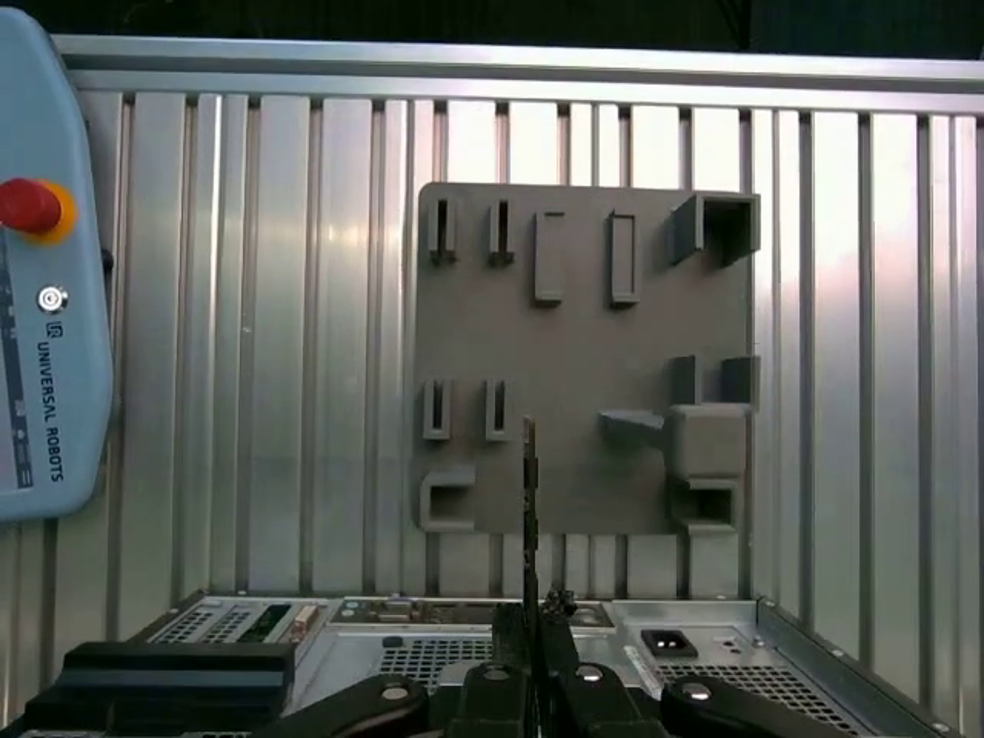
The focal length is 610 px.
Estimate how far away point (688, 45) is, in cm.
119.3
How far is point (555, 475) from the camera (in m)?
0.376
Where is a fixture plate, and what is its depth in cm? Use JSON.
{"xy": [585, 354], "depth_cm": 37.6}
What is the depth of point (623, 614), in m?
0.370
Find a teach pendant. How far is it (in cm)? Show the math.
Position in the image: (46, 262)
Opposite edges: (56, 56), (56, 515)
Size in pixels = 515 - 56 = 459 px
Physical size ≈ 26.3 cm
Depth = focal length × physical size / size in pixels = 610 × 26.3 / 459 = 35.0 cm
